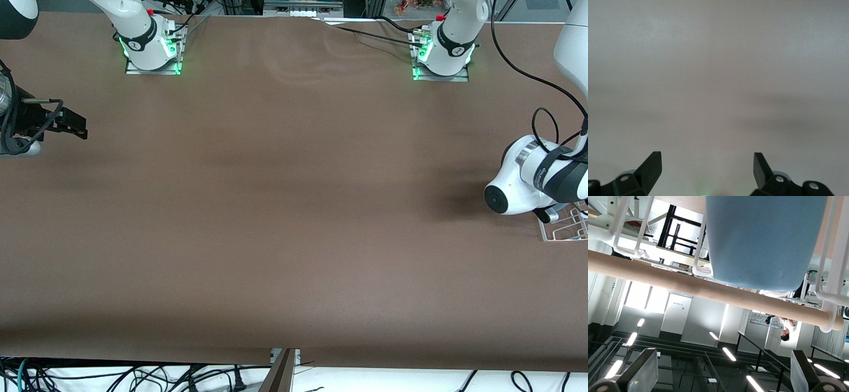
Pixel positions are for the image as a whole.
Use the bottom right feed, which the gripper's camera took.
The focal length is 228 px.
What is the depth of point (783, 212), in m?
0.133
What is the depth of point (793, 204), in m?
0.133
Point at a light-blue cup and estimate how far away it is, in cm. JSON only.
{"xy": [770, 207], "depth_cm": 13.1}
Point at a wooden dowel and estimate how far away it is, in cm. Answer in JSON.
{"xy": [638, 271], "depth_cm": 15.1}
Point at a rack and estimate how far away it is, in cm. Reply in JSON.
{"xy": [843, 230], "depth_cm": 21.4}
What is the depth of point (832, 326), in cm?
19.1
